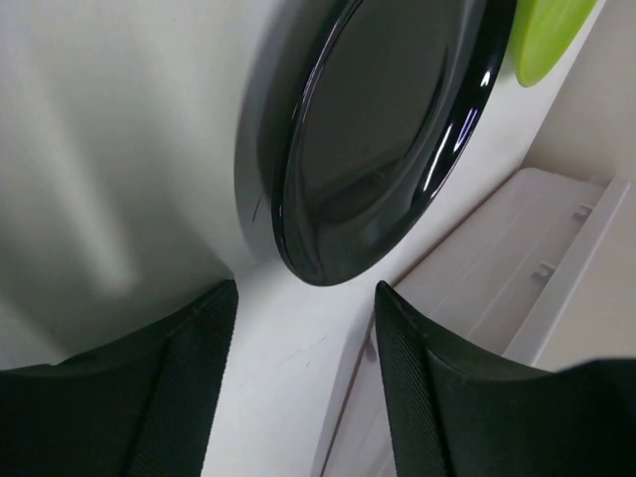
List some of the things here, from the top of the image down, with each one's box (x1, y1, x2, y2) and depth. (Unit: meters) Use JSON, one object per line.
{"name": "green plastic bowl", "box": [511, 0, 596, 87], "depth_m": 0.241}
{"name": "black plate", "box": [271, 0, 516, 285], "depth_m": 0.155}
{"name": "white plastic bin", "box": [323, 169, 629, 477], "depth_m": 0.309}

